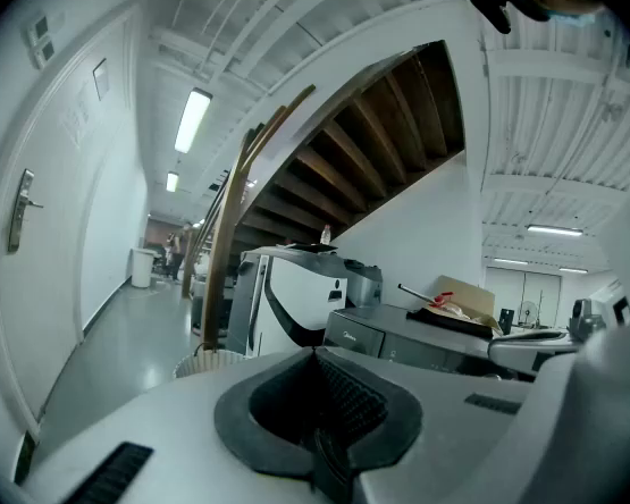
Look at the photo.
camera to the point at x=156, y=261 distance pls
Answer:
about 335.5 centimetres
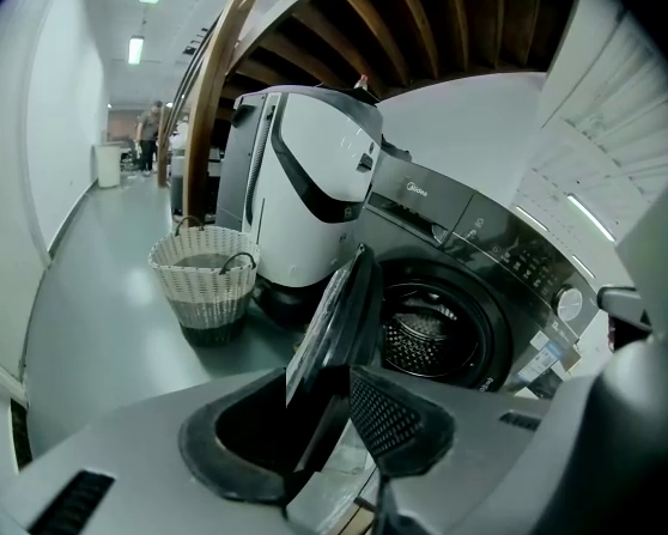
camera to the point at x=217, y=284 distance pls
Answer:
about 50.4 centimetres
